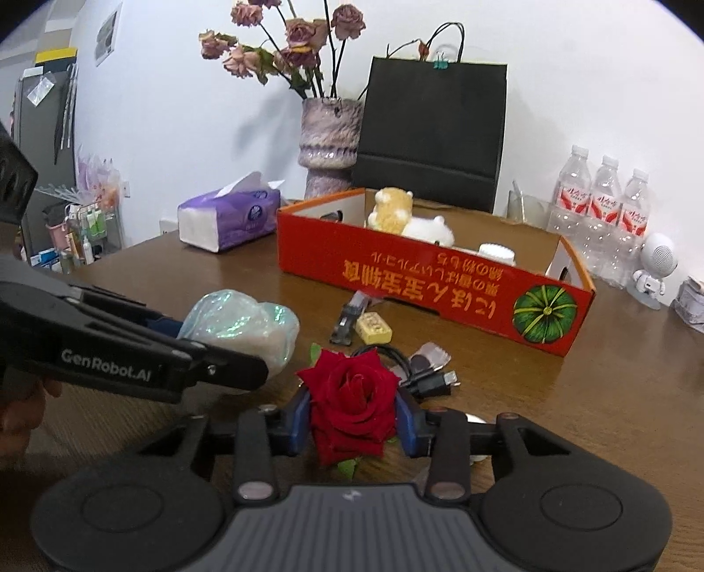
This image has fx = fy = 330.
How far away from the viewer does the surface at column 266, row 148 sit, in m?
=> About 0.787 meters
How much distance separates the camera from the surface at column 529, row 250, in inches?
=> About 17.2 inches
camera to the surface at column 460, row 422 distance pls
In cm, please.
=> About 8.6 centimeters
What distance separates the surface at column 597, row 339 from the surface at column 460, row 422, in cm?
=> About 32.9 centimeters
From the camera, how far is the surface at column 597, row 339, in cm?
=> About 29.9 centimeters
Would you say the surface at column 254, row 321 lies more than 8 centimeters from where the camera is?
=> Yes
